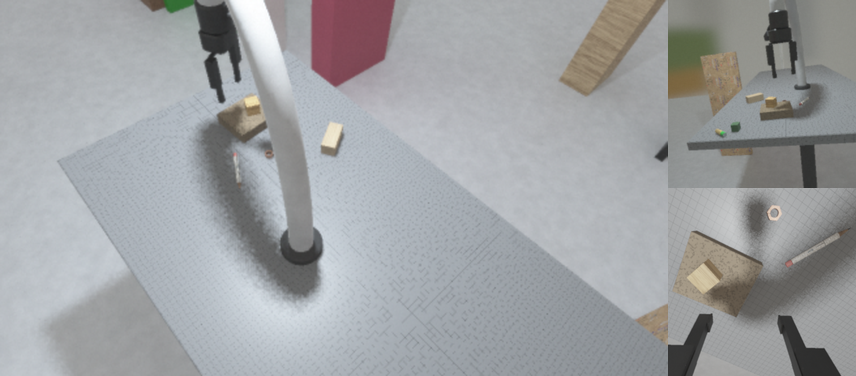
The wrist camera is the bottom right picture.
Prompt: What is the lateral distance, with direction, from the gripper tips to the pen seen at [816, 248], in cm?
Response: right by 11.2 cm

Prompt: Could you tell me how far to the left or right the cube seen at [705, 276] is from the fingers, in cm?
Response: left by 5.6 cm

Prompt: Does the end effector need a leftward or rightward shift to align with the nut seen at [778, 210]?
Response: right

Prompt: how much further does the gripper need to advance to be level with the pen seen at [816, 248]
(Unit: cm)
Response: 13.2 cm

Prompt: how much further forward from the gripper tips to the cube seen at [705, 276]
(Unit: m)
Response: 0.074 m

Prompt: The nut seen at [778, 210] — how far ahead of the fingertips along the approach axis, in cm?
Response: 13.1 cm

